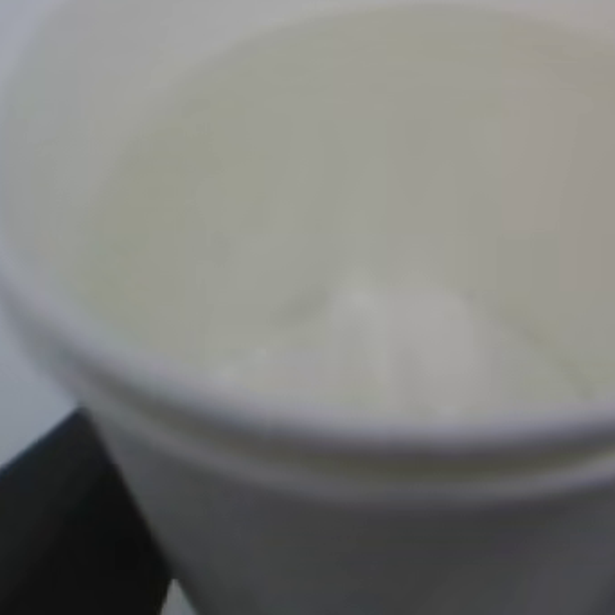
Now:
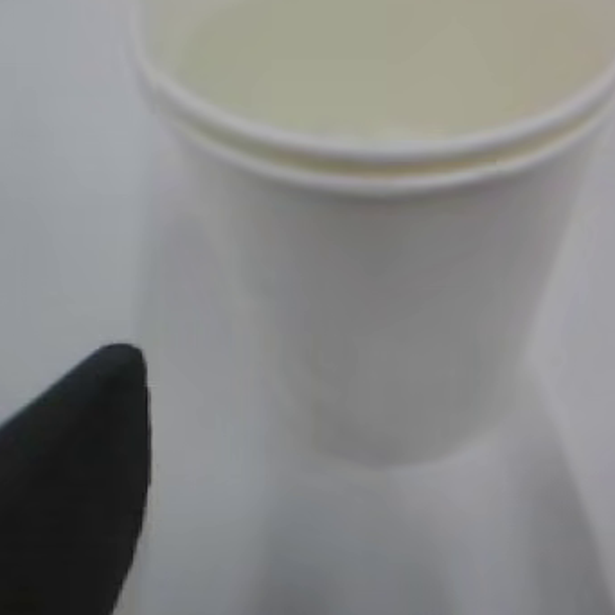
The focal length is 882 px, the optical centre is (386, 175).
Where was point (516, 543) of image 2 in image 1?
out of view
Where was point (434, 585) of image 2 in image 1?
out of view
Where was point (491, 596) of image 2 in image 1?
out of view
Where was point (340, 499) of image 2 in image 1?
out of view
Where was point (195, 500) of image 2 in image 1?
out of view
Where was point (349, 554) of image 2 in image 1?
out of view
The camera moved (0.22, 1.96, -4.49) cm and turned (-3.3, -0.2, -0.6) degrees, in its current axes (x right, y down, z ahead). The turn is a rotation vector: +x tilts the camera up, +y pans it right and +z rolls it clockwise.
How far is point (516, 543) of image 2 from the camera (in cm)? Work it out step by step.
In image 1: out of view, so can't triangulate
Estimated depth ≈ 13.3 cm
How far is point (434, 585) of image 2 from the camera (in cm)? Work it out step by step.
In image 1: out of view, so can't triangulate
Estimated depth ≈ 12.8 cm
